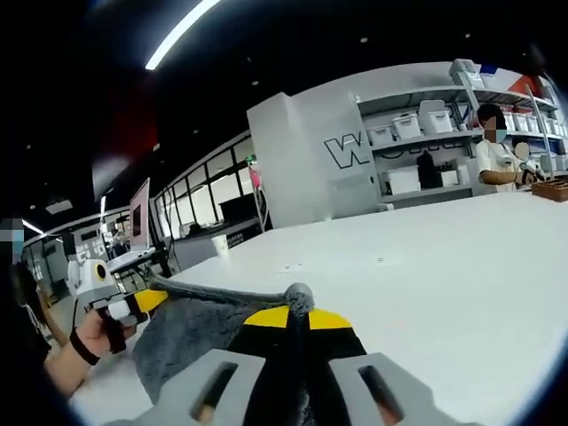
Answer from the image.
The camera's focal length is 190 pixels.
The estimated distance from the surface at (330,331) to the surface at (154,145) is 62.8 centimeters.
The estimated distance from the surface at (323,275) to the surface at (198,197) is 487.0 centimeters.
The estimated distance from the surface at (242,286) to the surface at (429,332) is 39.9 centimeters.
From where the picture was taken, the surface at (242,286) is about 42.5 centimeters away.
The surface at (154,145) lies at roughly 42.0 centimeters from the camera.
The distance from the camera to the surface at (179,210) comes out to 482.1 centimeters.
